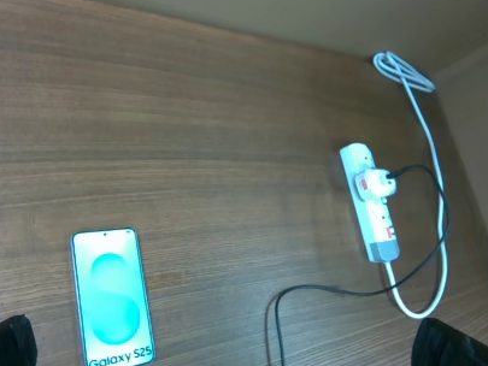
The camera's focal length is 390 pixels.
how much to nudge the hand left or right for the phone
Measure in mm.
Left by 122 millimeters
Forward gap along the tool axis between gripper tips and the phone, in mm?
Around 246 millimeters
